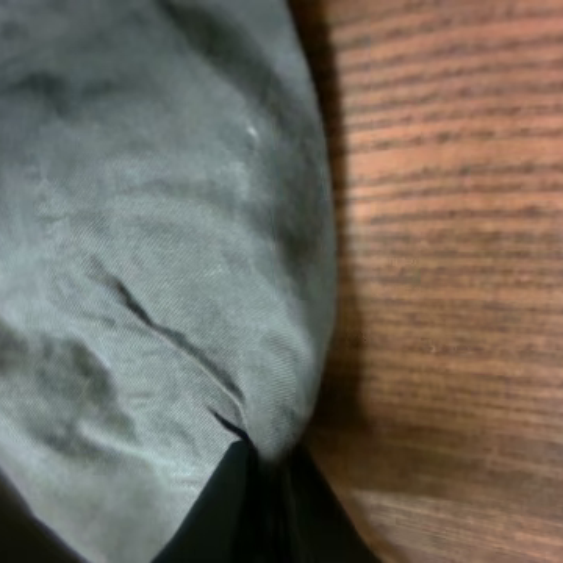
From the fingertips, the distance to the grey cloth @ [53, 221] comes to 2.5 inches.
